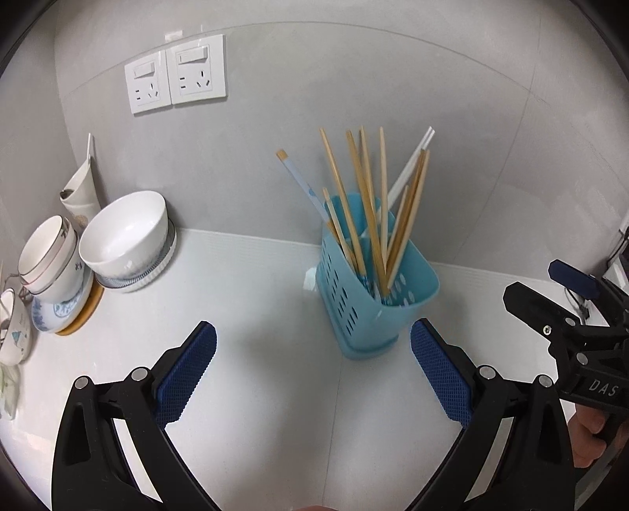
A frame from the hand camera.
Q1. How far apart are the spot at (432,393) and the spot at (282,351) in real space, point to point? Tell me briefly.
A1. It comes to 0.203 meters.

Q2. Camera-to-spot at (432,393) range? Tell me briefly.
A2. About 0.249 meters from the camera.

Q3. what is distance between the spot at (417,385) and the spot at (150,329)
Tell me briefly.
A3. Approximately 0.372 meters.

